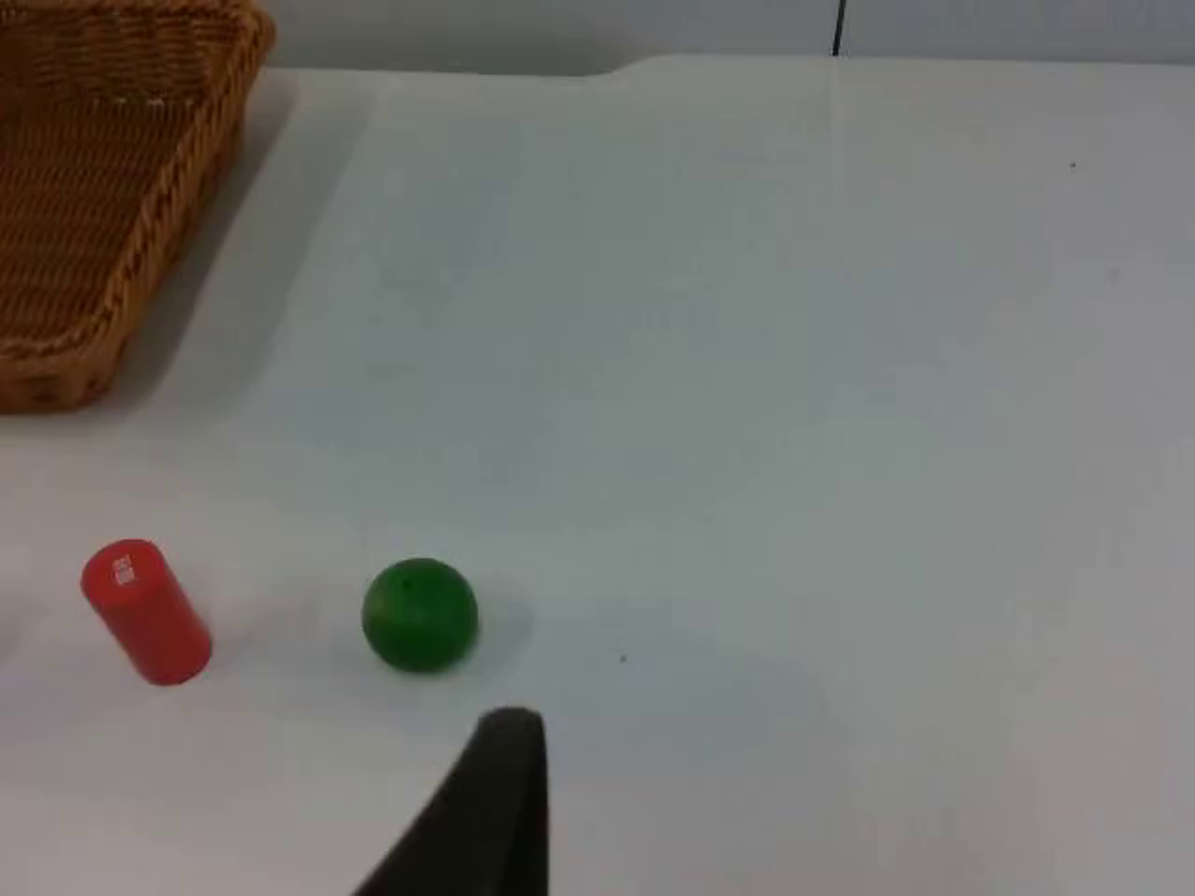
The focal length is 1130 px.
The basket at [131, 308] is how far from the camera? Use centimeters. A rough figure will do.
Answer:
The camera is 53 cm from the basket at [131, 308].
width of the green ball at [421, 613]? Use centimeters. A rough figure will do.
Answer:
My estimate is 4 cm.
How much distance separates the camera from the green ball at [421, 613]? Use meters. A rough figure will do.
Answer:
The camera is 0.42 m from the green ball at [421, 613].
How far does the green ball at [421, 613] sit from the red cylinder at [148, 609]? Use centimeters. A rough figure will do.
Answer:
My estimate is 9 cm.
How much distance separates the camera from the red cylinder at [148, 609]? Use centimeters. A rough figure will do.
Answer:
I'd estimate 40 cm.
